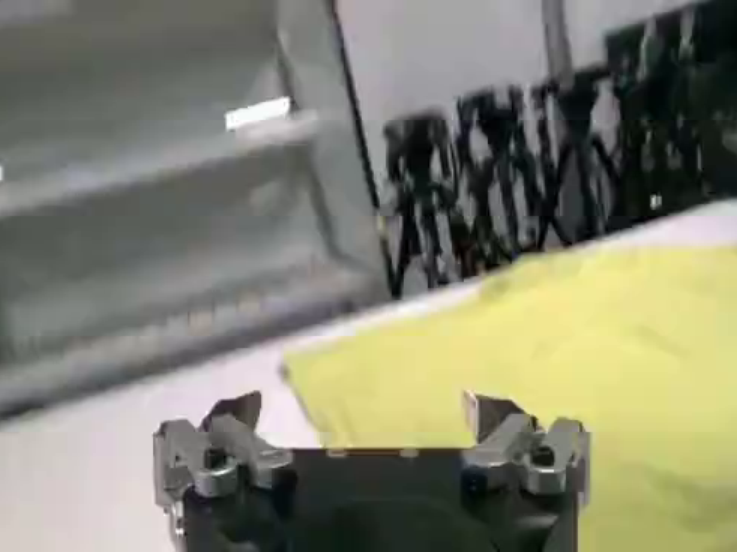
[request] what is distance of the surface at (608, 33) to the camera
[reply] 191.9 centimeters from the camera.
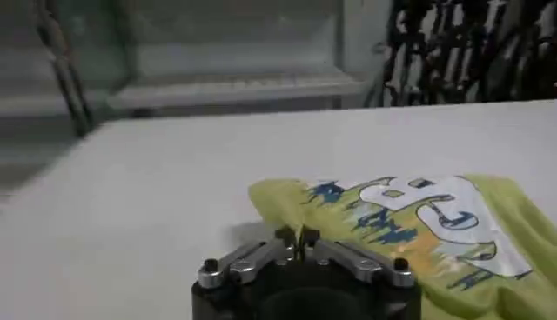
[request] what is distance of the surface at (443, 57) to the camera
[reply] 118.8 centimeters from the camera.
